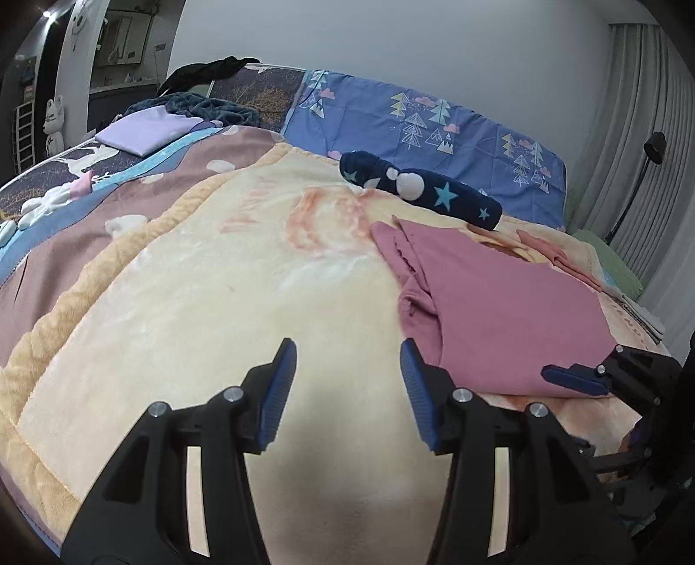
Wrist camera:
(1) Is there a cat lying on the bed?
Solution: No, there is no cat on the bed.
(2) How far away from the viewer does the blue tree-print sheet at pixel x=412, y=126 sit (cm)?
Solution: 103.5 cm
(3) Could you estimate how far the lilac folded cloth at pixel x=143, y=130 is from the camera (cm)?
Solution: 46.7 cm
(4) Estimate the camera's range to the navy star-print garment at pixel x=426, y=186. Answer in cm.
Solution: 51.7 cm
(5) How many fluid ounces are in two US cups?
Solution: 16 fluid ounces
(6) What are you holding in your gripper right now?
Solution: My gripper is open and isn't holding anything.
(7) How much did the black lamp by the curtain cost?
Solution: I can't tell its price from a photo.
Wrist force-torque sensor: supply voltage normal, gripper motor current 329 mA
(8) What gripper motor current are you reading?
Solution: The gripper motor current reads 329 mA.
